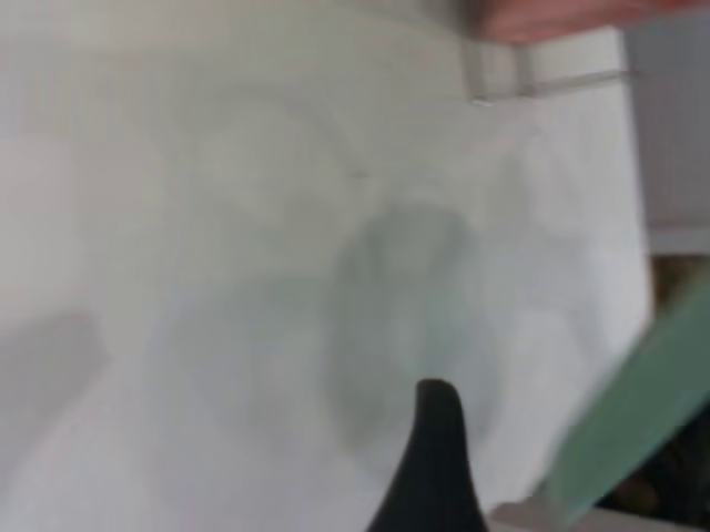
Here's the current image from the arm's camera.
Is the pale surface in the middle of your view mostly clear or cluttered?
Mostly clear

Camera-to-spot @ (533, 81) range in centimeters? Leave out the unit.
51.8

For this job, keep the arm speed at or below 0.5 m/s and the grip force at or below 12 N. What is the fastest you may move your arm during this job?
You may move your arm at up to 0.5 m/s.

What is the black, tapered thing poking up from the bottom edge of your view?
It looks like one of your gripper's fingers.

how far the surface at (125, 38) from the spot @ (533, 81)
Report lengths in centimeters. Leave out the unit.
36.1

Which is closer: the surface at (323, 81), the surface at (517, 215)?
surface at (323, 81)

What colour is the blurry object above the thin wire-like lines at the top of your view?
It is a reddish colour.

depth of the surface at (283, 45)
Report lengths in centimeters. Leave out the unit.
29.5

